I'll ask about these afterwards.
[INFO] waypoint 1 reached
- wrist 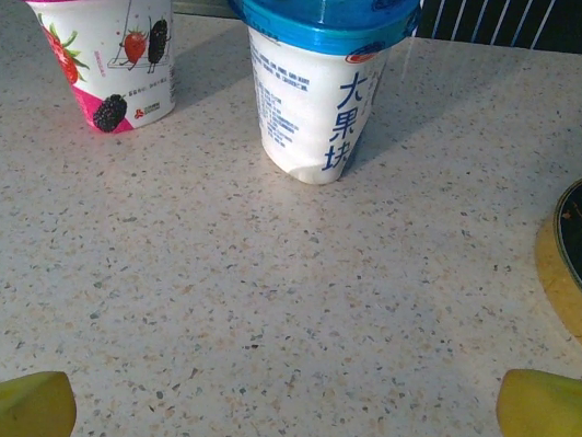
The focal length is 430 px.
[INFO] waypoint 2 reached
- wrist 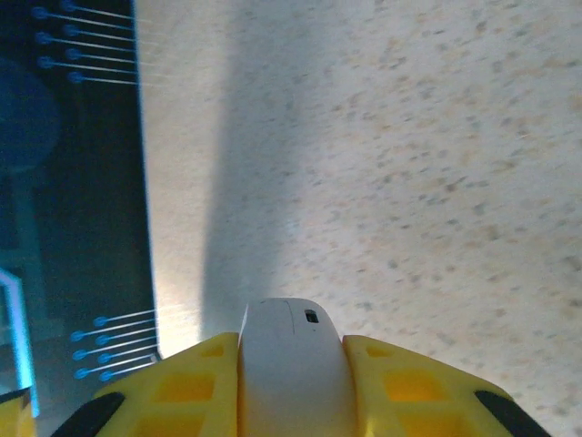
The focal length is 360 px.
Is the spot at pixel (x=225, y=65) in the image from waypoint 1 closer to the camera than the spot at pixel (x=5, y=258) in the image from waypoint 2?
Yes
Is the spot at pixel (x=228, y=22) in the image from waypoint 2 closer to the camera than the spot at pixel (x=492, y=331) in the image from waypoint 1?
No
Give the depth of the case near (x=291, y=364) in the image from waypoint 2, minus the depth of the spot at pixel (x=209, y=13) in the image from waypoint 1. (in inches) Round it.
-14 inches
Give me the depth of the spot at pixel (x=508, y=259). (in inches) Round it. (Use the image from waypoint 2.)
Approx. 4 inches
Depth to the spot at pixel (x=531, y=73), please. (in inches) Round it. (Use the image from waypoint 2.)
Approx. 4 inches
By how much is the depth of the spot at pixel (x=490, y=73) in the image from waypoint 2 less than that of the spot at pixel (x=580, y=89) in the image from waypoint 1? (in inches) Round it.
10 inches
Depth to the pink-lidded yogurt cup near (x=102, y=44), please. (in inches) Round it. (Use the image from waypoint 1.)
Approx. 9 inches
